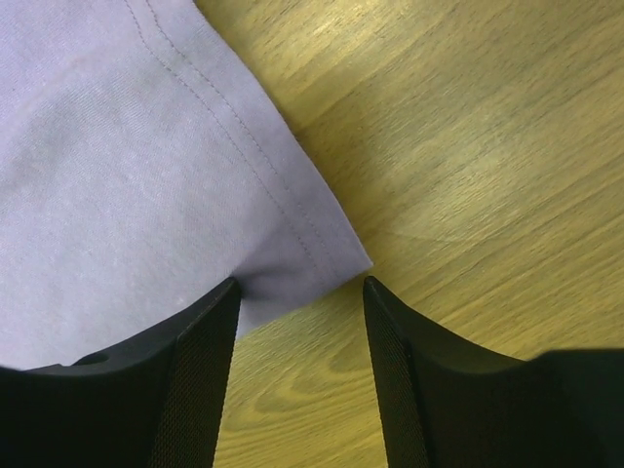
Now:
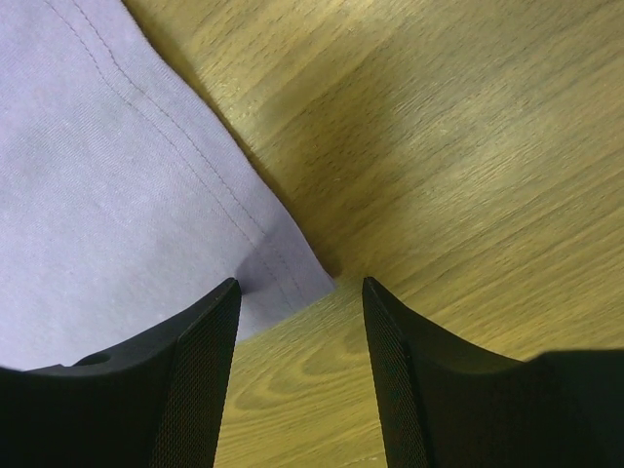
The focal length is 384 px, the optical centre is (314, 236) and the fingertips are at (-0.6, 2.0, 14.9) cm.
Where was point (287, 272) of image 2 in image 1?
[322, 246]
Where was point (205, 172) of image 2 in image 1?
[242, 139]
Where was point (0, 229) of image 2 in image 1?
[17, 205]
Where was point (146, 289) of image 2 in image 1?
[170, 269]
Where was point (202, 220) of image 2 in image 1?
[235, 192]
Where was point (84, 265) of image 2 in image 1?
[104, 244]
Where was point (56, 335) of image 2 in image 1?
[66, 324]
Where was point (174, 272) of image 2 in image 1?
[200, 250]
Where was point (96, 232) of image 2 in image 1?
[120, 207]
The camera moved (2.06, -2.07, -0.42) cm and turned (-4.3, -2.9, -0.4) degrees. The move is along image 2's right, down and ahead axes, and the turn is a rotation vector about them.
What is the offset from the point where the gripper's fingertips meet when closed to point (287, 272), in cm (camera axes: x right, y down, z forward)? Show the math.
In image 1: (322, 246)
Lens distortion: small
Without the rotation = (322, 246) rotated by (4.3, 2.9, 0.4) degrees = (342, 217)
Shift in x = 342 − 287 = 55 px
Pixels from centre = 342 − 314 = 28 px
Depth = (focal length × move right − pixels from centre × move ahead) / shift = (384 × 2.06 − 28 × (-0.42)) / 55 = (791.04 − (-11.76)) / 55 = 802.8 / 55 = 14.6 cm
Right of the camera = (x − centre x) × depth / focal length = (287 − 314) × 14.6 / 384 = -1.0 cm
Down from the camera = (y − centre y) × depth / focal length = (272 − 236) × 14.6 / 384 = 1.4 cm
From the fingertips = (right, down, depth) − fingertips = (-1.0, 1.4, 14.6) − (-0.6, 2.0, 14.9) = (-0.4, -0.6, -0.3) cm
Between the fingers? yes
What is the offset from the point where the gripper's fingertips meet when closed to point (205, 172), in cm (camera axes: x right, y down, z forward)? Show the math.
In image 1: (242, 139)
Lens distortion: small
Without the rotation = (242, 139) rotated by (4.3, 2.9, 0.4) degrees = (261, 108)
Shift in y = 108 − 172 = -64 px
Pixels from centre = 108 − 236 = -128 px
Depth = (focal length × move down − pixels from centre × move ahead) / shift = (384 × (-2.07) − (-128) × (-0.42)) / (-64) = (-794.88 − 53.76) / (-64) = -848.64 / (-64) = 13.3 cm
Right of the camera = (x − centre x) × depth / focal length = (205 − 314) × 13.3 / 384 = -3.8 cm
Down from the camera = (y − centre y) × depth / focal length = (172 − 236) × 13.3 / 384 = -2.2 cm
From the fingertips = (right, down, depth) − fingertips = (-3.8, -2.2, 13.3) − (-0.6, 2.0, 14.9) = (-3.2, -4.2, -1.6) cm
Between the fingers? no
